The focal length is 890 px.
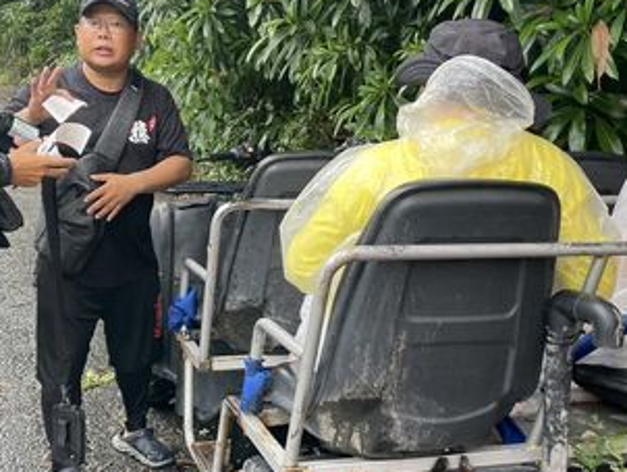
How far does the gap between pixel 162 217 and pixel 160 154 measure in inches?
9.4

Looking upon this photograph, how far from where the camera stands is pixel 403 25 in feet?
15.7

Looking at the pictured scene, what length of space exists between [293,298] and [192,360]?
391 mm

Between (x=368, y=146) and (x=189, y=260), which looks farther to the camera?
(x=189, y=260)

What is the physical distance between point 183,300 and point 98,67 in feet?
3.08

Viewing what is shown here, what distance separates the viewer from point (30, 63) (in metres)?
16.4

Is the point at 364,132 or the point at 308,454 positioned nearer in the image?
the point at 308,454

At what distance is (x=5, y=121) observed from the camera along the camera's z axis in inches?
119

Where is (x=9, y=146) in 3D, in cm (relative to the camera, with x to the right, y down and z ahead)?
(-103, -30, 305)

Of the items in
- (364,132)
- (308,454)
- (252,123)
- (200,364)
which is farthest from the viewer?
(252,123)

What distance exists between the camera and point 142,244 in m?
3.43

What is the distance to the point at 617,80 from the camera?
3706mm

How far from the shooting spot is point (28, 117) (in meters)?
2.98

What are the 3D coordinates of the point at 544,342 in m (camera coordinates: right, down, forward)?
(0.54, 0.25, 2.09)

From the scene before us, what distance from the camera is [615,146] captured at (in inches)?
146

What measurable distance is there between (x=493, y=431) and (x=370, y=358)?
16.4 inches

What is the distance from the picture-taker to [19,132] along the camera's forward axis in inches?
111

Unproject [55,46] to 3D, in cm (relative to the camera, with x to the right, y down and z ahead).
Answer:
(-451, -329, 1575)

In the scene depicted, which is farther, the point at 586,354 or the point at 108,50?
the point at 108,50

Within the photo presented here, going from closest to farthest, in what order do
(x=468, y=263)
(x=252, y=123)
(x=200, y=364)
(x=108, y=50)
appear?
(x=468, y=263) → (x=200, y=364) → (x=108, y=50) → (x=252, y=123)

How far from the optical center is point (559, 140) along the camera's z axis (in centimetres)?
385

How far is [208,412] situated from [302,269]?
3.69 ft

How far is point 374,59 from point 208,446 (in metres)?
2.61
